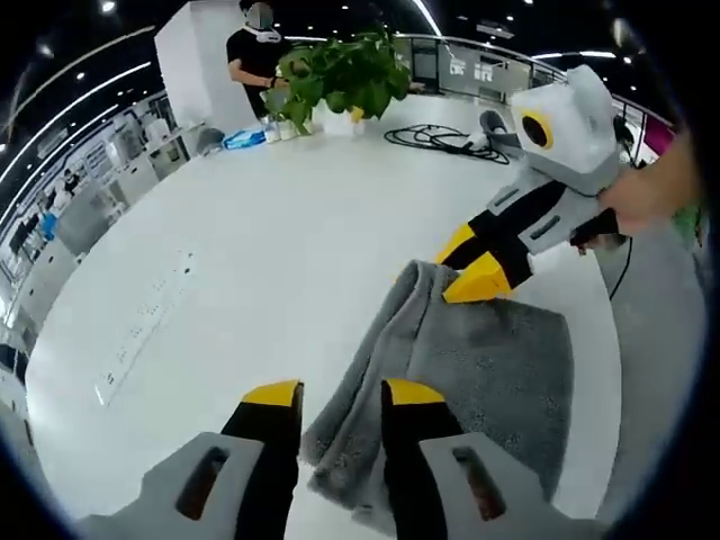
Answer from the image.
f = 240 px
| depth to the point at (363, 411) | 126 mm |
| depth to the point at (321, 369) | 186 mm |
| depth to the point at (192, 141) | 2275 mm |
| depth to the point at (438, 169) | 406 mm |
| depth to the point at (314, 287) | 243 mm |
